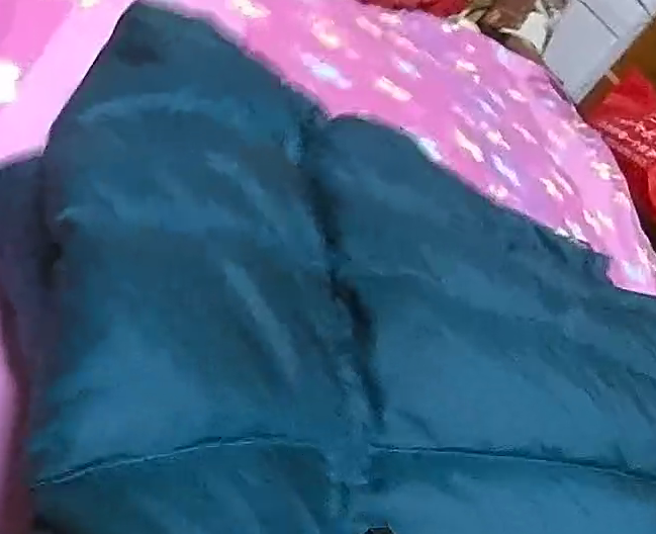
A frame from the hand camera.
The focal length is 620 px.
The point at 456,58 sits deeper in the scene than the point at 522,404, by 727 millimeters.
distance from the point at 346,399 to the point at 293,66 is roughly 359 millimeters
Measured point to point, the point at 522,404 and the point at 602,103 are 1531 millimeters apart.
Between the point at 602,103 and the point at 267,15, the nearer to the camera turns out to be the point at 267,15.
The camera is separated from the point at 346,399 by 149 millimeters.
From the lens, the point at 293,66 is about 457 millimeters away.
